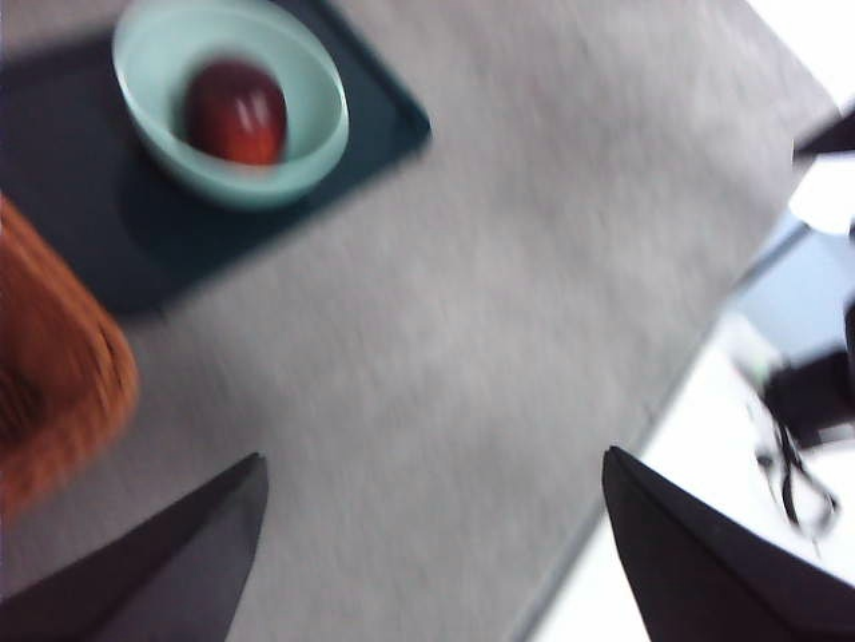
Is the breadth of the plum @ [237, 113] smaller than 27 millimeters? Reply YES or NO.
NO
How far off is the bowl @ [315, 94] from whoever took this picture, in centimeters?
38.6 centimeters
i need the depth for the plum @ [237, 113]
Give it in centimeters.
33.8 centimeters
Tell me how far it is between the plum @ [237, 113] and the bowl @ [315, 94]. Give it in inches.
2.6 inches
